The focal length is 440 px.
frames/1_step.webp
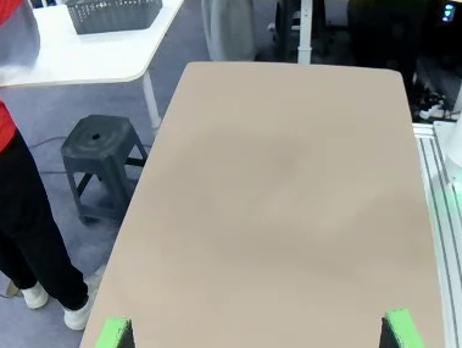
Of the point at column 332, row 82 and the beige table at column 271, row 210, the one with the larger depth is the point at column 332, row 82.
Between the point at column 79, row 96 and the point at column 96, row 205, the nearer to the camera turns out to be the point at column 96, row 205.
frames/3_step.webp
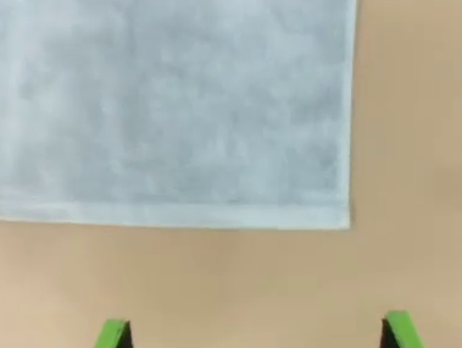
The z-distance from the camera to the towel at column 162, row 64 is 0.3 m.
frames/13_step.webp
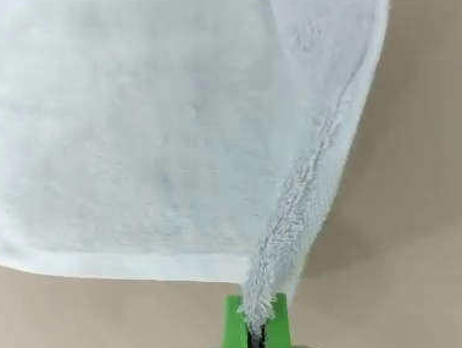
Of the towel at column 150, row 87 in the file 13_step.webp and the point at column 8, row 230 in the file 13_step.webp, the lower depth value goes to the towel at column 150, row 87 in the file 13_step.webp.
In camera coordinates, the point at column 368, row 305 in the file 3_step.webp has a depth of 0.3 m.
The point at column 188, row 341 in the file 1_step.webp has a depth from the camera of 0.7 m.
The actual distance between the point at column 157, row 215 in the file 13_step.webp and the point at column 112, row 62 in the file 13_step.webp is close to 0.1 m.
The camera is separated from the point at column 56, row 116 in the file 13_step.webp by 0.3 m.
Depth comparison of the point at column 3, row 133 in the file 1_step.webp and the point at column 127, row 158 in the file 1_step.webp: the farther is the point at column 127, row 158 in the file 1_step.webp.
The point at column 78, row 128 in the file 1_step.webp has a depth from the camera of 1.8 m.
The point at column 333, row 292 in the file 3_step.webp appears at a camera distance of 0.3 m.
